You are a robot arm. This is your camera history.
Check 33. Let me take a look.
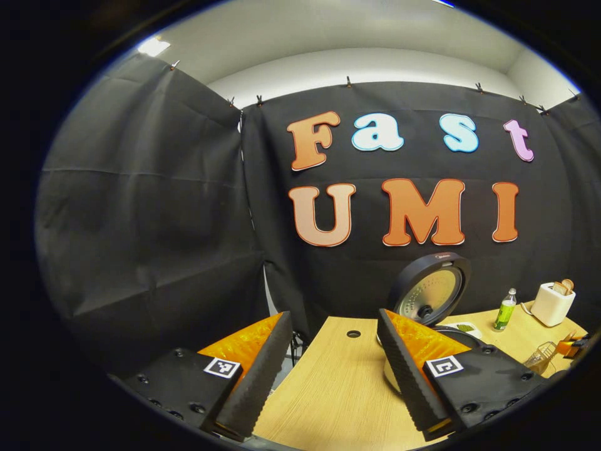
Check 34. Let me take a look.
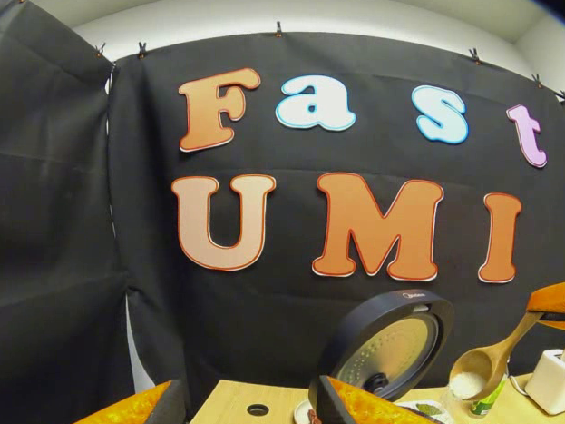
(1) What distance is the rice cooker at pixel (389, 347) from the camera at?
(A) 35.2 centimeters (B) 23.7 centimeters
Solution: (A)
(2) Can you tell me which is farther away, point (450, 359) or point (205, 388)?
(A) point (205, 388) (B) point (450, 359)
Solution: (A)
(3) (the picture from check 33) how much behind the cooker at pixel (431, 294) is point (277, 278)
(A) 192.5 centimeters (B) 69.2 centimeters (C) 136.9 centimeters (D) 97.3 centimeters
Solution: (B)
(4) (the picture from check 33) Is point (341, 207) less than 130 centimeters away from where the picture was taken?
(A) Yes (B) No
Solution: (A)
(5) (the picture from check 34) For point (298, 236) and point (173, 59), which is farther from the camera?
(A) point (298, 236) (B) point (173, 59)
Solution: (B)
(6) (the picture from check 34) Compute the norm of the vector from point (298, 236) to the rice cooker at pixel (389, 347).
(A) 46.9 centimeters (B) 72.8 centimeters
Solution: (A)
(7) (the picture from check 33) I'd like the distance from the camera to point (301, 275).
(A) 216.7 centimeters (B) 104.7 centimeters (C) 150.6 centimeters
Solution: (B)
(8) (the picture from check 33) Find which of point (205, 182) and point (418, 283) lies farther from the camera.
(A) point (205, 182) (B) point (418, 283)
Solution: (A)
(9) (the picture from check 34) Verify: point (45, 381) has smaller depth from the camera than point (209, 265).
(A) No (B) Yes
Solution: (B)
